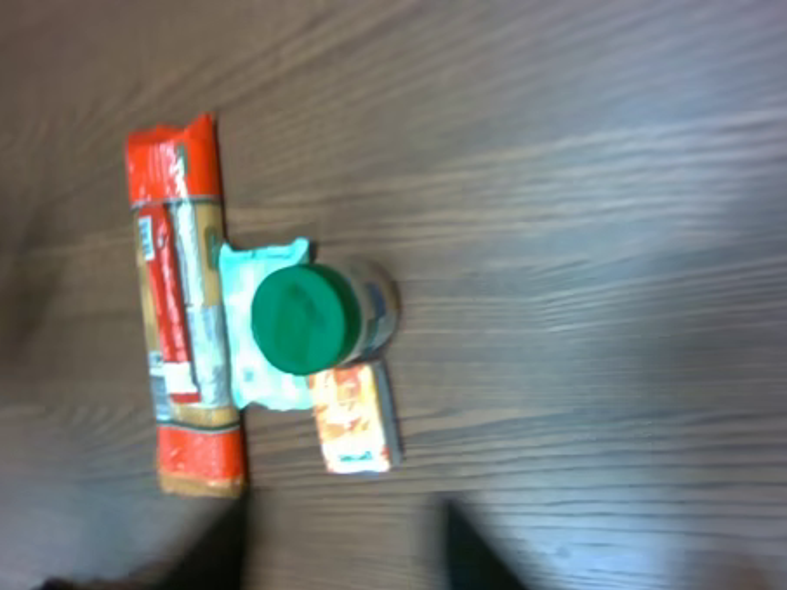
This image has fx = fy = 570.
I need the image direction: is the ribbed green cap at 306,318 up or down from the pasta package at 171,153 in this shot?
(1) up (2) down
2
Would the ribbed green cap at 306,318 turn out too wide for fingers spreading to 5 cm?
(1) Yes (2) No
1
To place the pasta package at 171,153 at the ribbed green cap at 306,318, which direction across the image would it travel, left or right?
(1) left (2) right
2
